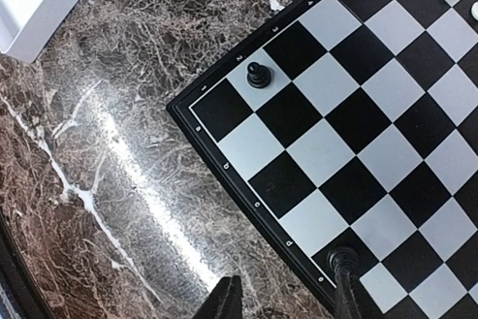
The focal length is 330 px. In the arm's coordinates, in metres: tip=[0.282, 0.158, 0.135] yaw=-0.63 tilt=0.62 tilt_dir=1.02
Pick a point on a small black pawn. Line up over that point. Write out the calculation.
Small black pawn: pixel (259, 74)
Where the gripper would land: (299, 235)
Gap right in the image: about -0.023 m
Gap up in the image: about 0.100 m
Image right, in the arm's axes = (cos(yaw), sin(yaw)) = (cos(-0.63), sin(-0.63)) = (0.808, -0.589)
Image up, in the arm's axes = (-sin(yaw), cos(yaw)) = (0.589, 0.808)
Move = gap right * image right + gap up * image up = -0.023 * (0.808, -0.589) + 0.100 * (0.589, 0.808) = (0.040, 0.094) m
Target = tip + move = (0.282, 0.158) + (0.040, 0.094) = (0.322, 0.252) m
Length of the move = sqrt(0.040^2 + 0.094^2) = 0.102 m
Lined up before moving (within 0.02 m)? 0.102 >= 0.02, so no
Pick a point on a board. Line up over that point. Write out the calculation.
Board: pixel (398, 141)
Where the gripper would land: (299, 235)
Gap right in the image: about 0.064 m
Gap up in the image: about 0.058 m
Image right, in the arm's axes = (cos(yaw), sin(yaw)) = (cos(-0.63), sin(-0.63)) = (0.808, -0.589)
Image up, in the arm's axes = (-sin(yaw), cos(yaw)) = (0.589, 0.808)
Move = gap right * image right + gap up * image up = 0.064 * (0.808, -0.589) + 0.058 * (0.589, 0.808) = (0.086, 0.009) m
Target = tip + move = (0.282, 0.158) + (0.086, 0.009) = (0.368, 0.167) m
Length of the move = sqrt(0.086^2 + 0.009^2) = 0.086 m
Lined up before moving (within 0.02 m)? 0.086 >= 0.02, so no
